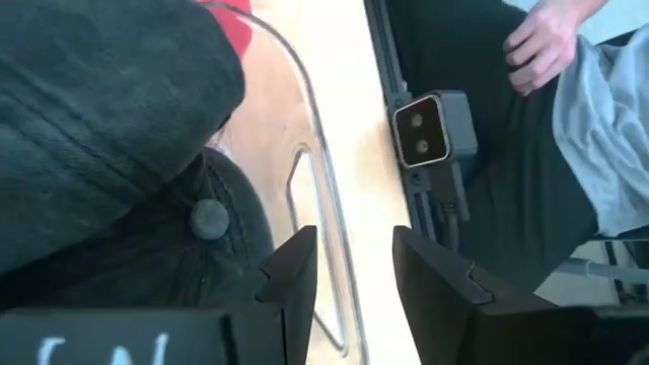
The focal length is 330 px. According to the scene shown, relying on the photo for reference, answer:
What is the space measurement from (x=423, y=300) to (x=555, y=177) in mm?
621

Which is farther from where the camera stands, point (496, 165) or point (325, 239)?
point (496, 165)

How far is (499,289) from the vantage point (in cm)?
6.3

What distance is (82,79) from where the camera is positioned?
73 mm

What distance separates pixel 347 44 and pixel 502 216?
0.446 m

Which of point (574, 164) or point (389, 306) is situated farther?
point (574, 164)

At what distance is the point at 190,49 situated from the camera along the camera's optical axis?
0.086 m

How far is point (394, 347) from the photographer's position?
0.748 ft

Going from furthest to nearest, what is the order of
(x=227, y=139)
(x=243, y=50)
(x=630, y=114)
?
1. (x=630, y=114)
2. (x=227, y=139)
3. (x=243, y=50)

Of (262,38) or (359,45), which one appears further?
(359,45)

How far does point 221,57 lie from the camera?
9.1cm

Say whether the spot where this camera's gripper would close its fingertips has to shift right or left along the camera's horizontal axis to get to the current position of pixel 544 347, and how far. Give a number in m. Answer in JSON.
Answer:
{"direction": "right", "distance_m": 0.018}

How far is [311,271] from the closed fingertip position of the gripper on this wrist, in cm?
2.6

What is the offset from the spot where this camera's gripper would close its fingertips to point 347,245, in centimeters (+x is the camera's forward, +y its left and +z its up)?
(11.4, -0.3, -2.2)

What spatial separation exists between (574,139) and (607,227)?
7.55 inches

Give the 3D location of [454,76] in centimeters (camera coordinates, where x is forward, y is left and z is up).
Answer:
(54.4, -21.2, 18.2)

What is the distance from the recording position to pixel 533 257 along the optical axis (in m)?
0.550

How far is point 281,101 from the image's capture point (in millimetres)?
218

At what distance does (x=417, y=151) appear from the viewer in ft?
0.733

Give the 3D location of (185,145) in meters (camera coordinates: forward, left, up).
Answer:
(0.090, 0.039, 0.011)

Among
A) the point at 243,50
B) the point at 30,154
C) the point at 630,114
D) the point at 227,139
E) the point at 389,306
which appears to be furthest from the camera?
the point at 630,114

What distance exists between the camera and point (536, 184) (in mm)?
567

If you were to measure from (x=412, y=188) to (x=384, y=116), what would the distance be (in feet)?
0.191

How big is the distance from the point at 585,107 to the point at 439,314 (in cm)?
64.5

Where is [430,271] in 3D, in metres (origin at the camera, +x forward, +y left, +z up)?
(0.075, -0.023, -0.019)

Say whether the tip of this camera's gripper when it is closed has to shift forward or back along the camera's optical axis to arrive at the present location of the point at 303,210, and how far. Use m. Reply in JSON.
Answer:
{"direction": "forward", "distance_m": 0.105}

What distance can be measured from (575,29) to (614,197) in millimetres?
325
